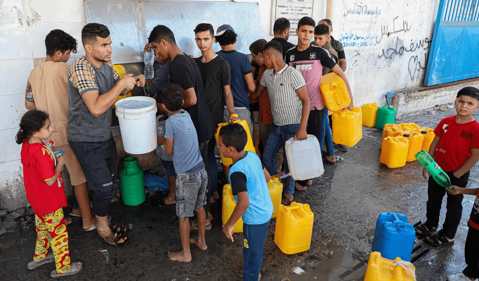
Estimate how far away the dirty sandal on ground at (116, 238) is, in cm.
332.6
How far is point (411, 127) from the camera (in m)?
5.61
